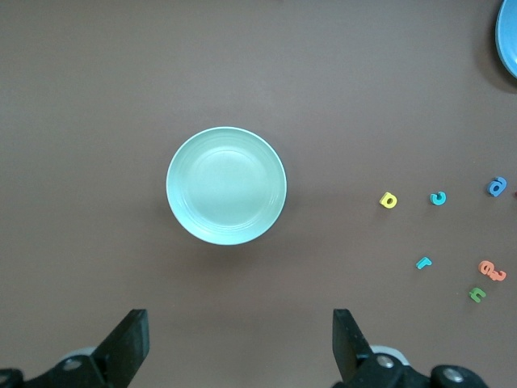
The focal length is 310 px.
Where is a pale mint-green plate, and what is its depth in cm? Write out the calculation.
Pixel: (227, 183)
Edges: (166, 185), (286, 185)
Size in pixels = 286 − 166 = 120 px
Physical size ≈ 19.6 cm
Distance from the camera = focal length × physical size / size in pixels = 310 × 19.6 / 120 = 50.6 cm
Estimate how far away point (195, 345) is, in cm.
59.1
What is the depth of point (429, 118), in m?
0.536
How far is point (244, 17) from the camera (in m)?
0.495
